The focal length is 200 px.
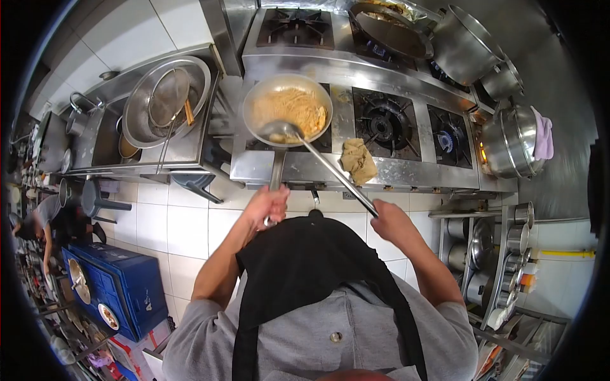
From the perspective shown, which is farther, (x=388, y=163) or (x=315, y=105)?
(x=388, y=163)

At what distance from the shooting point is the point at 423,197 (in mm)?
1536

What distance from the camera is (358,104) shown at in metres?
0.715

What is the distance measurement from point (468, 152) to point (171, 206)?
208.7cm

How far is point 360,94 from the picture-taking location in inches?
28.41

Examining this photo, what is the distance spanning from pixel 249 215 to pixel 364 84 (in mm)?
715

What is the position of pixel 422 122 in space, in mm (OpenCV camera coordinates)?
(535, -299, 738)

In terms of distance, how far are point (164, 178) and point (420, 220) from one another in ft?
7.186

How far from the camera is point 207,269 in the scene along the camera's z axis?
0.364m

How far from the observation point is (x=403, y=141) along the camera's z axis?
2.367ft

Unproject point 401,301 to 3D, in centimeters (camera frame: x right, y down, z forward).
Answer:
(12.4, 14.7, 19.9)

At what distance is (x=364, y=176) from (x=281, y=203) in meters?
0.336

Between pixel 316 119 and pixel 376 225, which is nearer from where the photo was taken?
pixel 376 225

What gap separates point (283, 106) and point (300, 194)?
0.883 metres

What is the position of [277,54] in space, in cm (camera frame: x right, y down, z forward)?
(-10.8, -50.8, 61.1)

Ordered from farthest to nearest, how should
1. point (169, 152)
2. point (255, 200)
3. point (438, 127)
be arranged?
point (438, 127)
point (169, 152)
point (255, 200)

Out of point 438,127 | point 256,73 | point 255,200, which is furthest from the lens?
point 438,127

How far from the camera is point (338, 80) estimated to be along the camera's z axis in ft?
2.393

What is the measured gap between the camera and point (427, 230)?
1528 mm

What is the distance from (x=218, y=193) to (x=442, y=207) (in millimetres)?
1992

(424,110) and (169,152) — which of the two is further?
(424,110)

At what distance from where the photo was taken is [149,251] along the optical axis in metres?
1.215

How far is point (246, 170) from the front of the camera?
2.172 ft
